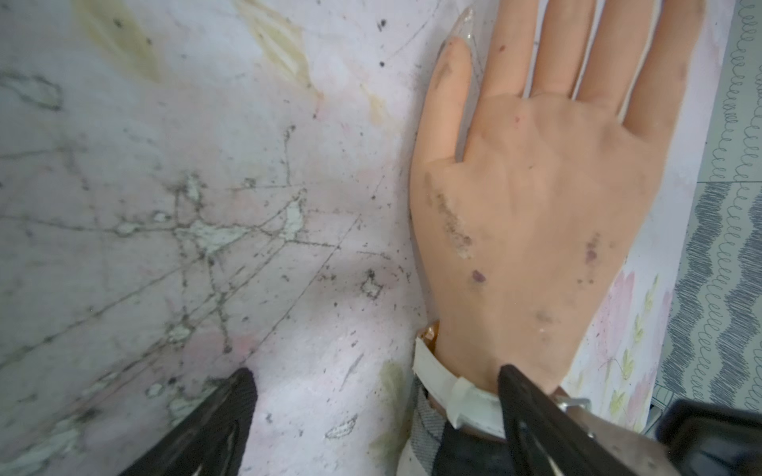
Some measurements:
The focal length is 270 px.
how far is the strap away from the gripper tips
Roughly 1.6 inches.
